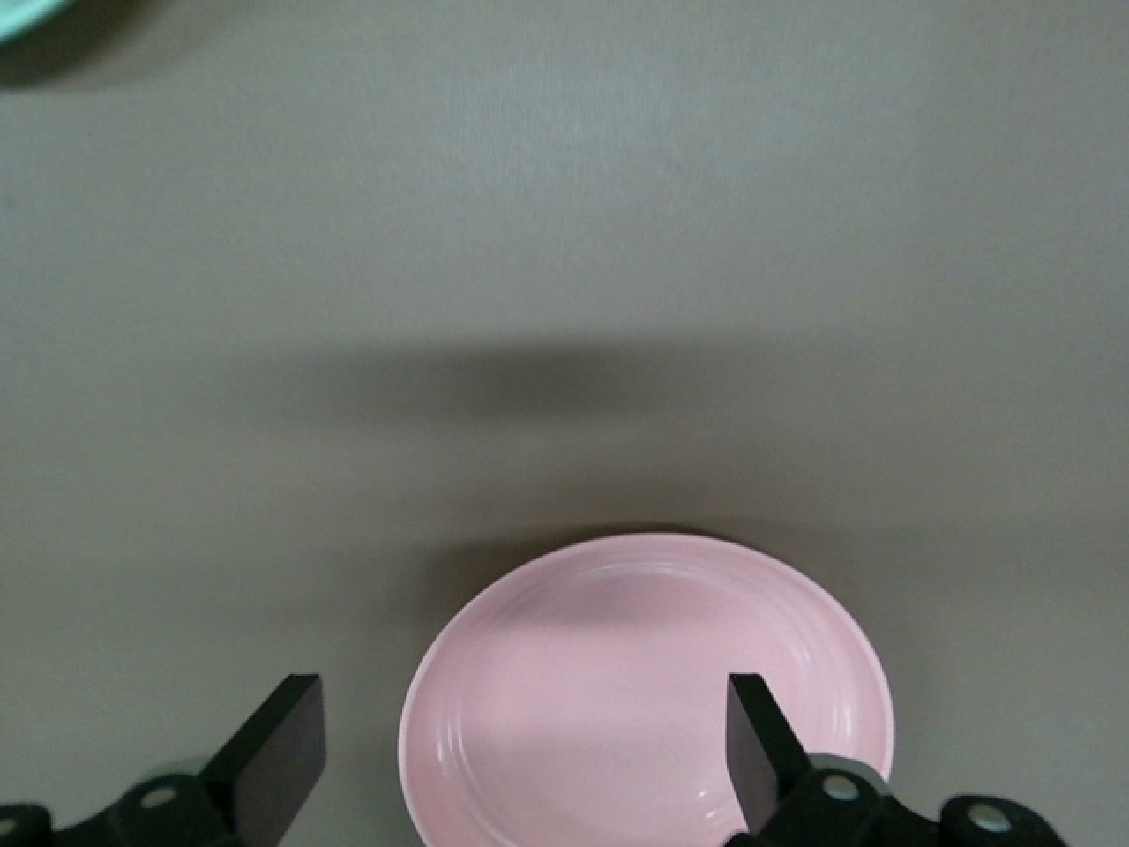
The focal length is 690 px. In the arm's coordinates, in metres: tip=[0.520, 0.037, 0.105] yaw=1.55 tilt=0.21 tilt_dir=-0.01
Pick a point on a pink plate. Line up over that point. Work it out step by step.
Pink plate: pixel (561, 724)
Going straight down, the gripper lands at: (542, 507)
Offset right in the image ~ 0.005 m
Offset up in the image ~ -0.099 m
Image right, in the arm's axes = (cos(yaw), sin(yaw)) = (cos(1.55), sin(1.55)) = (0.021, 1.000)
Image up, in the arm's axes = (-sin(yaw), cos(yaw)) = (-1.000, 0.021)
Move = offset right * image right + offset up * image up = 0.005 * (0.021, 1.000) + (-0.099) * (-1.000, 0.021) = (0.099, 0.003) m
New position = tip + move = (0.520, 0.037) + (0.099, 0.003) = (0.619, 0.040) m
Distance to move = sqrt(0.099**2 + 0.003**2) = 0.099 m
Lined up before the move (within 0.02 m)? 0.099 >= 0.02, so no
